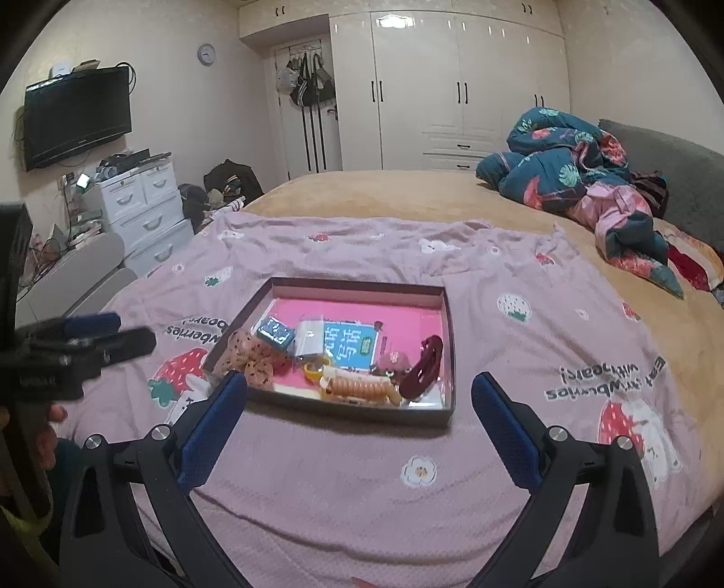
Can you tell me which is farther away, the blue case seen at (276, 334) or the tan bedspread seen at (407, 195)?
Looking at the blue case seen at (276, 334) and the tan bedspread seen at (407, 195), the one further back is the tan bedspread.
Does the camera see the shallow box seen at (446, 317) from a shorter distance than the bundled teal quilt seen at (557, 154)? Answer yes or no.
Yes
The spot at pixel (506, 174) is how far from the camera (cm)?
In camera coordinates, the spot at pixel (506, 174) has a depth of 110.6cm.
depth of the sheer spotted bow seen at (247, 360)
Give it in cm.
The camera is separated from the sheer spotted bow seen at (247, 360) by 33.0cm.
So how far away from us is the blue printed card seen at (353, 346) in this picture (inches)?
The blue printed card seen at (353, 346) sits 14.9in from the camera.
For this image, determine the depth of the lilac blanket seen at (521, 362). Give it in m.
From the viewpoint of this photo, the lilac blanket seen at (521, 362) is 0.317m away.
